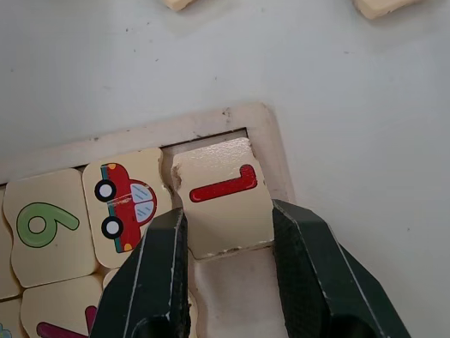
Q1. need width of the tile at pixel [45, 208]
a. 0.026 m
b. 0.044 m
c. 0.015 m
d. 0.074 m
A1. a

